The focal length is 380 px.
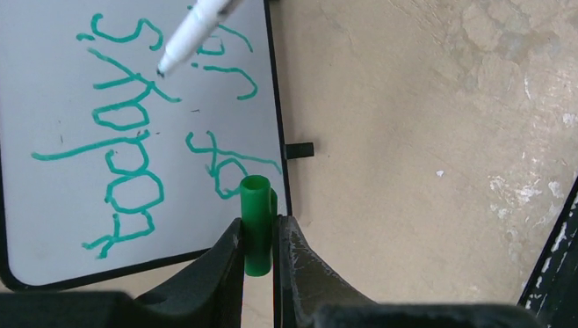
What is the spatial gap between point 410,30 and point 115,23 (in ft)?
0.797

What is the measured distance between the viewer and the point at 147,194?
9.94 inches

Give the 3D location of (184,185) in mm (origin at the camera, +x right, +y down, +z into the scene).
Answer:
(-76, 15, 271)

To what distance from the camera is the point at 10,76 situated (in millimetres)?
209

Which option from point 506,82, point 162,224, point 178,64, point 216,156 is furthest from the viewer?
point 506,82

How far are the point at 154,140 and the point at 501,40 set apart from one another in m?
0.293

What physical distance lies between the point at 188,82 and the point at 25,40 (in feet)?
0.338

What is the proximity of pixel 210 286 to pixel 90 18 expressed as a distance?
22.7 centimetres

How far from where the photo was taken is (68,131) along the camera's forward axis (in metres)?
0.226

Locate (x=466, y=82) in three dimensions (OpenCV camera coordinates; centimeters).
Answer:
(15.3, -7.0, 32.4)

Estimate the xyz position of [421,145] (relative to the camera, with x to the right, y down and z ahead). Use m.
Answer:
(0.116, -0.016, 0.331)

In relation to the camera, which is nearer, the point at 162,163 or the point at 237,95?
the point at 162,163

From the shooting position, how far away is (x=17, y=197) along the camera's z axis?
0.205 meters

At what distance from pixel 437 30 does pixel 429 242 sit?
18.6cm

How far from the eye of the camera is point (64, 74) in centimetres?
22.7

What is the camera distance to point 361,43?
34.7 cm

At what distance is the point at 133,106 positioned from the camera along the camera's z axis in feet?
0.829

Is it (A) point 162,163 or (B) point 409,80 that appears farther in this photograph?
(B) point 409,80

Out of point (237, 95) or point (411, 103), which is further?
point (411, 103)

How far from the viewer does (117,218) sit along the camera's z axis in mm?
239

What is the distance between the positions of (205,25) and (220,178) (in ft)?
0.627

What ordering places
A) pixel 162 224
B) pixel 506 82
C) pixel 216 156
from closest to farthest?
pixel 162 224 < pixel 216 156 < pixel 506 82

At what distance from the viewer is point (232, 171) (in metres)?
0.299
